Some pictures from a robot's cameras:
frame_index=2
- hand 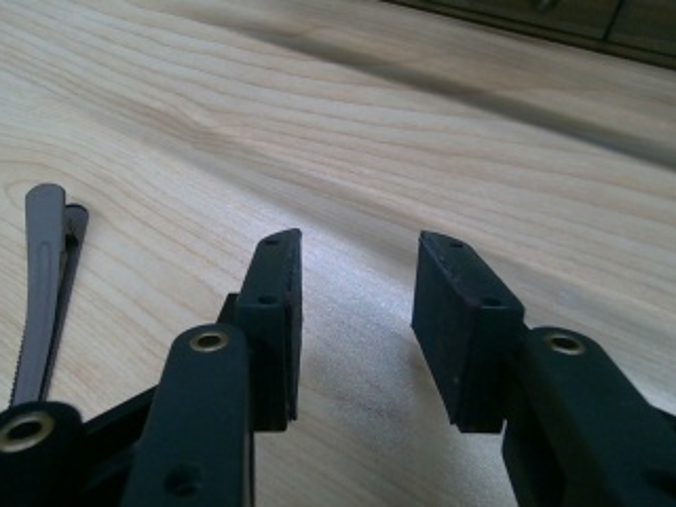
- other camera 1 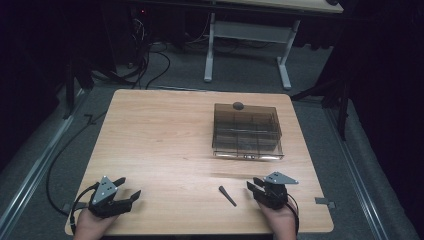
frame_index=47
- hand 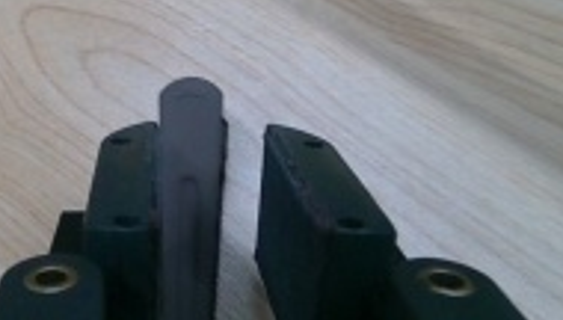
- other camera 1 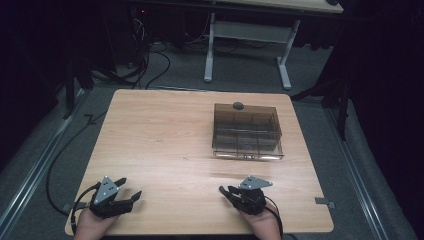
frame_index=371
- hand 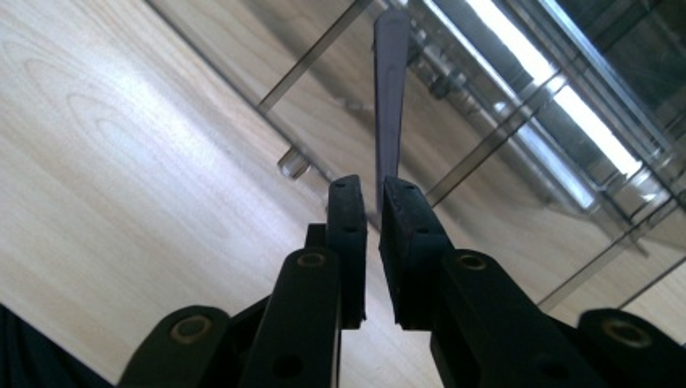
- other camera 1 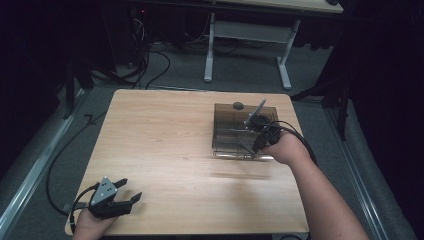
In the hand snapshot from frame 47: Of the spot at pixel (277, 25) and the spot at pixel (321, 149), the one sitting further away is the spot at pixel (277, 25).
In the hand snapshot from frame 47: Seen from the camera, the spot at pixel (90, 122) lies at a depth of 0.130 m.
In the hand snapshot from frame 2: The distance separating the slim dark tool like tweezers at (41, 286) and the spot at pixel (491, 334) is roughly 0.124 m.
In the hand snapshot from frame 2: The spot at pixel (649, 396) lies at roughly 0.104 m from the camera.
